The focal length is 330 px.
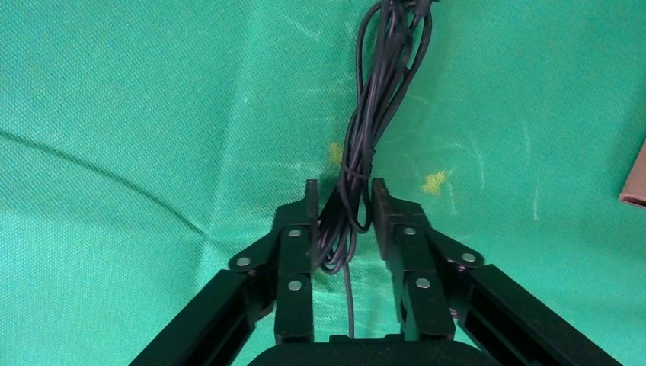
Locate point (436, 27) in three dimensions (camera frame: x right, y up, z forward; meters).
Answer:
(0.053, 0.076, 0.157)

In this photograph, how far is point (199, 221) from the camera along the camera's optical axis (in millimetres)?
161

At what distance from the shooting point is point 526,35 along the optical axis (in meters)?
0.167

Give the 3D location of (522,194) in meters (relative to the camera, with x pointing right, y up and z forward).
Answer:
(0.115, -0.004, 0.193)

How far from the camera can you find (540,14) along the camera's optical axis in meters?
0.165

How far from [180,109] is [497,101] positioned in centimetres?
15.7

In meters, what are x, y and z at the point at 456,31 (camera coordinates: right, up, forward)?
(0.064, 0.075, 0.160)

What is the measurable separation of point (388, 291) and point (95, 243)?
6.05 inches

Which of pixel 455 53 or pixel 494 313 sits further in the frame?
pixel 455 53

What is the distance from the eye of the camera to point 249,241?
0.168 metres

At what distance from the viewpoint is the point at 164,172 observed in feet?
0.498

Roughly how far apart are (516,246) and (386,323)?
0.092 meters

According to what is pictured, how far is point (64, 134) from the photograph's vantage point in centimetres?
14.0

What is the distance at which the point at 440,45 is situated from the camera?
16.0cm

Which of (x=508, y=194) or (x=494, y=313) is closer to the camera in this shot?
(x=494, y=313)

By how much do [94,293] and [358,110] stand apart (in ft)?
0.510

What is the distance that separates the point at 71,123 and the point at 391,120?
5.62 inches

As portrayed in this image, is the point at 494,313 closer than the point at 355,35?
Yes

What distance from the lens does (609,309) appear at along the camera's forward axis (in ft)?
0.764

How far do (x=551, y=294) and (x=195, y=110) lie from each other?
9.62 inches

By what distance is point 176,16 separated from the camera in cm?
13.6
